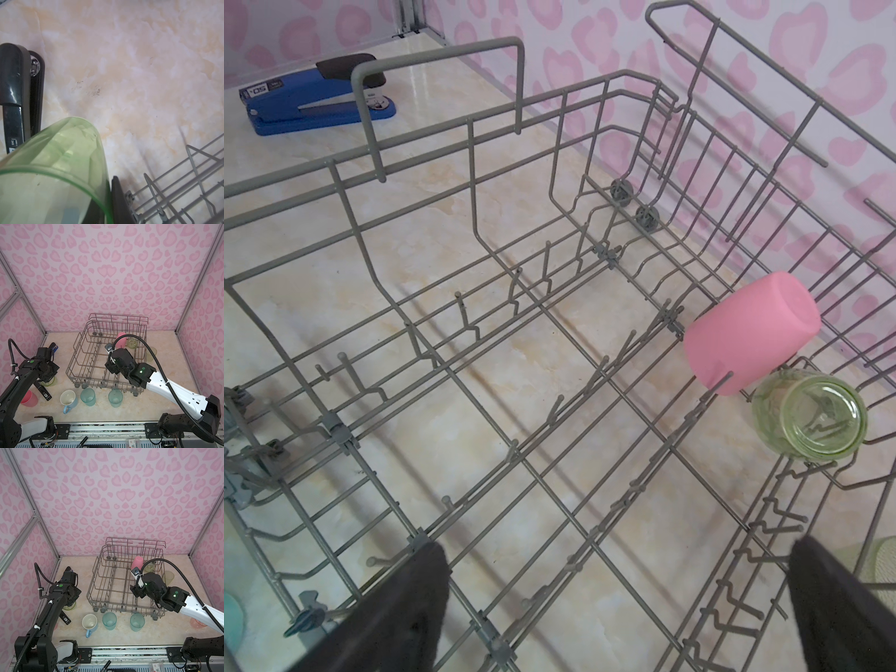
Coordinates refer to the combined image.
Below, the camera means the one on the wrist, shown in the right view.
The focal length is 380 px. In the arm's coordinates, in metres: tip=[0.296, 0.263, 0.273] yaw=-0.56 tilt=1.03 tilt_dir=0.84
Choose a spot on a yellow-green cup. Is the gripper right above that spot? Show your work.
Yellow-green cup: at (809, 414)
Where the gripper would land: (523, 583)
Offset right in the image ≈ 0.209 m
Offset up in the image ≈ 0.110 m
Image right, in the arm's axes = (cos(yaw), sin(yaw)) = (cos(-0.56), sin(-0.56)) = (0.847, -0.531)
Image up, in the arm's axes = (-sin(yaw), cos(yaw)) = (0.531, 0.847)
Move = offset right × image right + offset up × image up = 0.209 × (0.847, -0.531) + 0.110 × (0.531, 0.847) = (0.235, -0.018) m
New position = tip + move = (0.296, 0.263) + (0.235, -0.018) = (0.531, 0.245) m
Length of the move = √(0.235² + (-0.018)²) = 0.236 m
Lined up (within 0.02 m)? 0.236 ≥ 0.02, so no
